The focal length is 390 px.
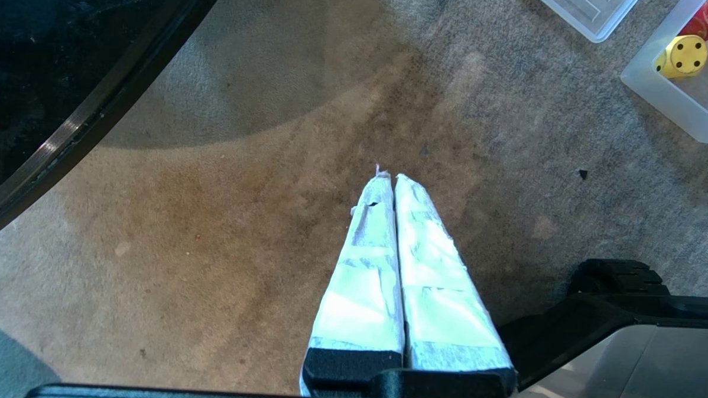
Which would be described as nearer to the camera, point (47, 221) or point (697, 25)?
point (697, 25)

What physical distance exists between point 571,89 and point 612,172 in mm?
137

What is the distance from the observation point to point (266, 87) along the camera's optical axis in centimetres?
56.8

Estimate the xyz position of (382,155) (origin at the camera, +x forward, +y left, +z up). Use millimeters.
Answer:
(573, -42, 65)

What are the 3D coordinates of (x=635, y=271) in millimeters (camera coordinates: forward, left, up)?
(481, -358, -92)

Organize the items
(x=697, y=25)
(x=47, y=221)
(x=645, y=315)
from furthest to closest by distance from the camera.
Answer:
(x=47, y=221)
(x=697, y=25)
(x=645, y=315)

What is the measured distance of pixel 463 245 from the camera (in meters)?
0.58

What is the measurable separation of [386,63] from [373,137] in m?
0.11

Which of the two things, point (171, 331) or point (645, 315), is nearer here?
point (645, 315)

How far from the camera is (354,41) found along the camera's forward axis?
0.56m

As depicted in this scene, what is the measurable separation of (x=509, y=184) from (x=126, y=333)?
64.8cm

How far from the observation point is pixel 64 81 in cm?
12.7

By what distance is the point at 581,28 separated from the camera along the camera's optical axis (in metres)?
0.54

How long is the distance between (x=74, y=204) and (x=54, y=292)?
0.15 meters

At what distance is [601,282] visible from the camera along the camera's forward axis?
0.50 m

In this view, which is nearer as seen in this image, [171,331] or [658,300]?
[658,300]

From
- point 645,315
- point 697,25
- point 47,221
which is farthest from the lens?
point 47,221

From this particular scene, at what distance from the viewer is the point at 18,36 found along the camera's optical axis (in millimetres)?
126

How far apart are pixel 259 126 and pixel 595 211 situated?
1.701 feet

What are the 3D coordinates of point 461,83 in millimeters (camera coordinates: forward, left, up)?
(559, -156, 167)

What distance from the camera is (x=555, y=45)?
549 millimetres

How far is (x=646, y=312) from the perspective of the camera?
0.35m

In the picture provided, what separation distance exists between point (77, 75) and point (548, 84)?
0.58 m
